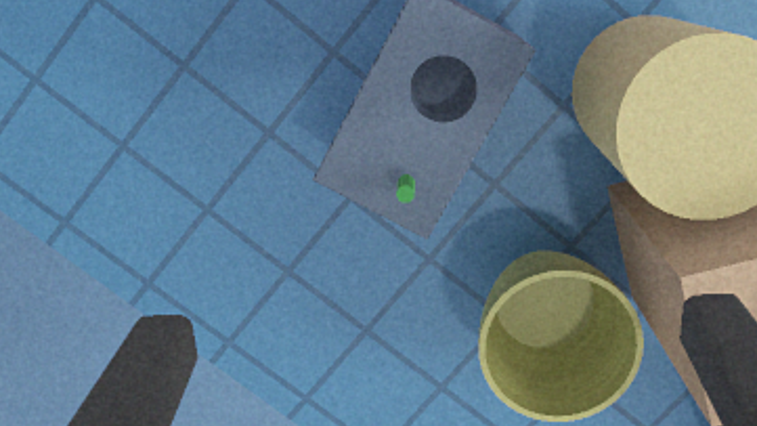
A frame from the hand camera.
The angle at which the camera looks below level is 73°.
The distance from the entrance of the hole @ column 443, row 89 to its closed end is 1.5 cm.
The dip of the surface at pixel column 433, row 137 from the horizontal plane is 0°.
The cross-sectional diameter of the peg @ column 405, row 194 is 0.5 cm.
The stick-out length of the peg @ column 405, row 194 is 1.3 cm.
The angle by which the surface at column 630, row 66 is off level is 89°.
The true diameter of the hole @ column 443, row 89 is 2.0 cm.
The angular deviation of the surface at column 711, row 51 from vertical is 90°.
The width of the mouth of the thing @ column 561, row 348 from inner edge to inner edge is 4.8 cm.
